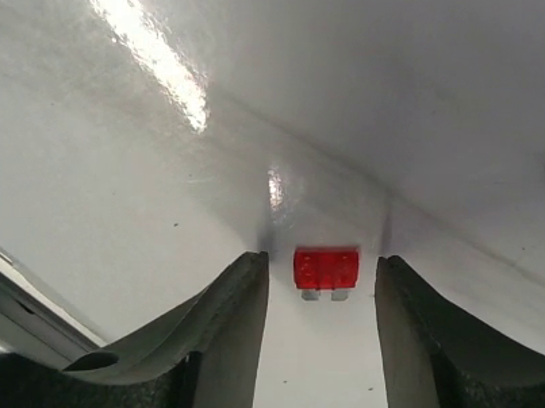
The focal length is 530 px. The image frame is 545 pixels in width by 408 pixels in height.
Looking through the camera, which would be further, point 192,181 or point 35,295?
point 35,295

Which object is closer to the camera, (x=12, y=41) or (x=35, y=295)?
(x=12, y=41)

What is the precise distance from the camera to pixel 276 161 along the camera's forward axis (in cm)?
13.6

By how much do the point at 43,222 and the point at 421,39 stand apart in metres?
0.109

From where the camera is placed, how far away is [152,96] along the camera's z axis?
127mm

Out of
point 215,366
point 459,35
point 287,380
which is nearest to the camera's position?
point 215,366

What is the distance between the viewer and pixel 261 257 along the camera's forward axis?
0.142m

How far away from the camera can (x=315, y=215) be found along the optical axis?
0.145 metres

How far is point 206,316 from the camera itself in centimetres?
9.6

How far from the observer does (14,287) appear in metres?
0.167

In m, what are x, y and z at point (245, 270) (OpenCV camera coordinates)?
(-0.006, 0.015, 0.124)

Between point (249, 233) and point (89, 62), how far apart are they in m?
0.059

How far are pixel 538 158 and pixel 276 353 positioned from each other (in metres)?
0.105

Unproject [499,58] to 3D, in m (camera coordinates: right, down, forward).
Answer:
(0.052, -0.033, 0.116)

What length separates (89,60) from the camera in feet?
0.401

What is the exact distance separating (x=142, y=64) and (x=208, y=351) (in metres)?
0.071

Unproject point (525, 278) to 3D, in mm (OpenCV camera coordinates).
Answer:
(78, 23, 156)

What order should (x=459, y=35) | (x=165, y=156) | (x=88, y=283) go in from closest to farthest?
(x=459, y=35), (x=165, y=156), (x=88, y=283)

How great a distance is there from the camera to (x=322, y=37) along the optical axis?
0.115 m

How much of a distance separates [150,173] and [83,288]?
0.049m

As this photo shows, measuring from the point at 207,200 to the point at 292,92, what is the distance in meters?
0.039

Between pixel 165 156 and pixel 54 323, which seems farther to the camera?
pixel 54 323

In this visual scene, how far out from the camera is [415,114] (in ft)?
0.410
